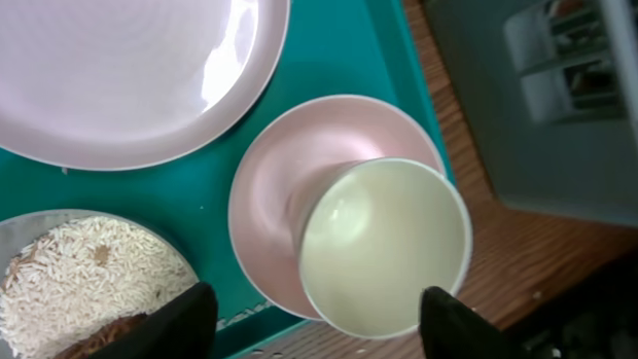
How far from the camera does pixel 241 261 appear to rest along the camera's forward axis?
0.162 m

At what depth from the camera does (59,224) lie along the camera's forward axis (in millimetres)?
171

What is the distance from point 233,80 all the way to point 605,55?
0.182 m

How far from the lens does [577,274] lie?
0.901 feet

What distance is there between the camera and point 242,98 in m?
0.189

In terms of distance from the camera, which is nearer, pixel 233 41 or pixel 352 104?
pixel 352 104

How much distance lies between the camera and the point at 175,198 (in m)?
0.197

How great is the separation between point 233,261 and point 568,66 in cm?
21.0

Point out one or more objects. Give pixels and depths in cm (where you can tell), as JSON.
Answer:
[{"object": "pink bowl", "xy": [289, 171], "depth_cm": 19.3}, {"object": "small cup", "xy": [386, 248]}]

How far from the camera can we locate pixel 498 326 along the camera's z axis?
0.863ft

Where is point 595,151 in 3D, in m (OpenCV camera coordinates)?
(0.140, -0.014, 0.167)

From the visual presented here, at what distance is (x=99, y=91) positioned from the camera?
0.180 meters

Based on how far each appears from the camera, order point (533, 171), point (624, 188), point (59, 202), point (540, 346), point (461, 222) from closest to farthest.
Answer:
1. point (461, 222)
2. point (624, 188)
3. point (59, 202)
4. point (533, 171)
5. point (540, 346)

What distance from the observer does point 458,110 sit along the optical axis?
0.238m

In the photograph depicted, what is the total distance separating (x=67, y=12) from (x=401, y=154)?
19.3cm

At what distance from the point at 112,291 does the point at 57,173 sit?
0.072 metres

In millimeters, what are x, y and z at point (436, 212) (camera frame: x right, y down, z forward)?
(53, 15, 151)

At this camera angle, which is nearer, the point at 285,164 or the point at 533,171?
the point at 285,164
